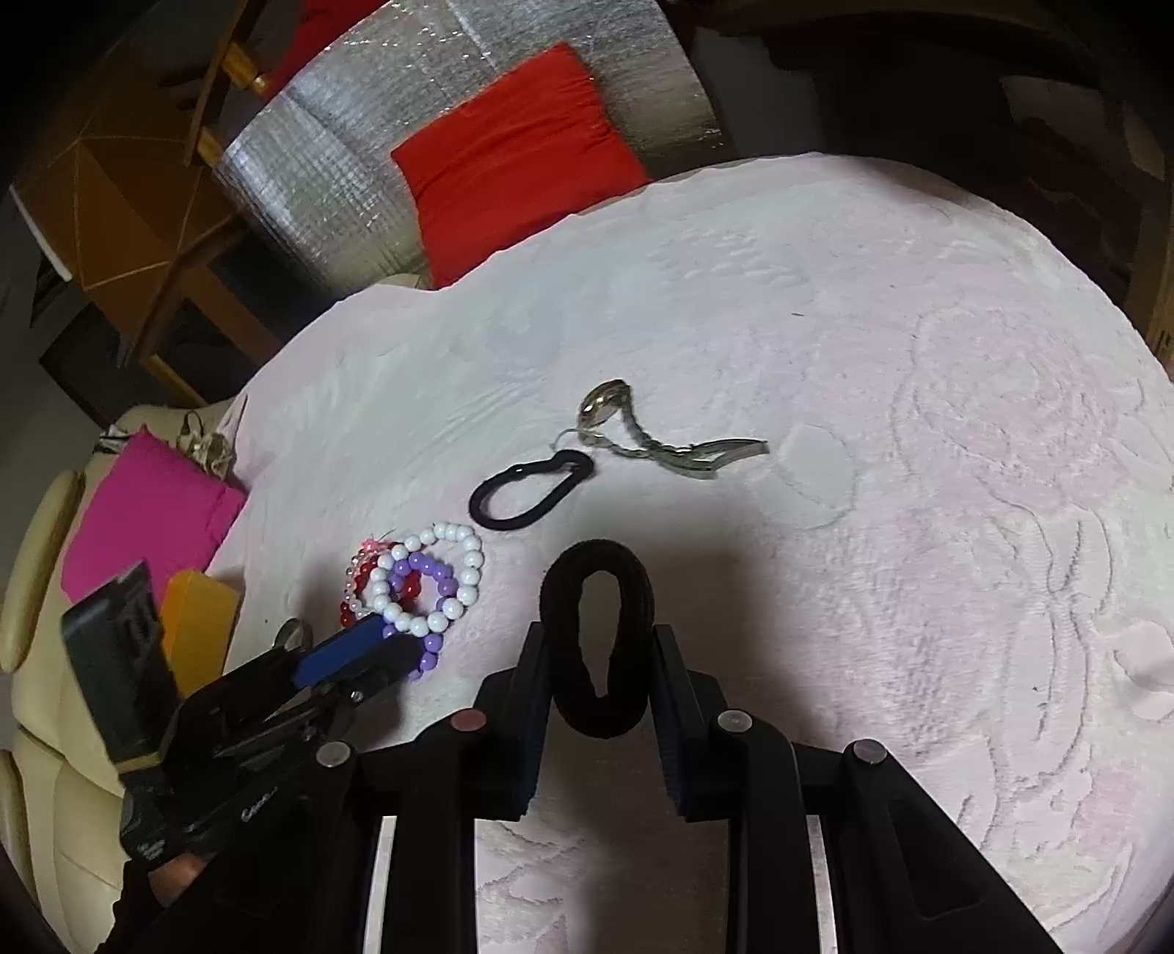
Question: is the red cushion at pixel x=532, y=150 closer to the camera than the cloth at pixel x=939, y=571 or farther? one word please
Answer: Farther.

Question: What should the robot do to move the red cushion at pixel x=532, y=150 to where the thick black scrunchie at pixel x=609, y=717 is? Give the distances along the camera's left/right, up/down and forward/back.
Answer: 10.4 cm to the right; 64.0 cm down; 43.6 cm back.

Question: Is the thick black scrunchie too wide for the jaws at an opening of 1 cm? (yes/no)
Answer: Yes.

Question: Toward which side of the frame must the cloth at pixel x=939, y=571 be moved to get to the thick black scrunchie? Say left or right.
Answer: Left.

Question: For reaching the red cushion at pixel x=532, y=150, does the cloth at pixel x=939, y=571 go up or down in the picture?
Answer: Up.

